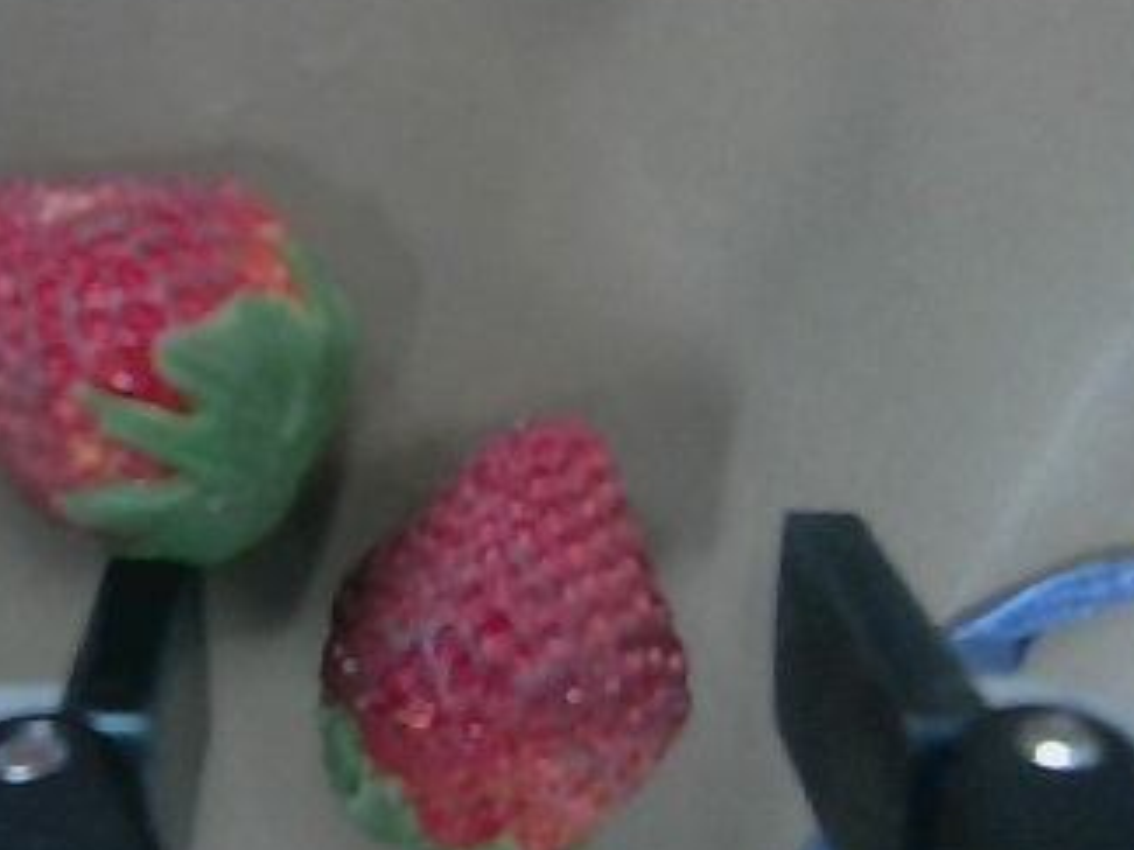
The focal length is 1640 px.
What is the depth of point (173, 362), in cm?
12.3
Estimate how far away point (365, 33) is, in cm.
14.2
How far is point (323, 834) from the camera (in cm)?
16.8
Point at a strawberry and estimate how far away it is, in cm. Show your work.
Position in the image: (148, 351)
Edges: (133, 180), (133, 554)
Size in pixels = 554 - 180 = 374 px
Real size: about 3.0 cm
Distance from the camera = focal length * real size / size in pixels = 1640 * 3.0 / 374 = 13.2 cm
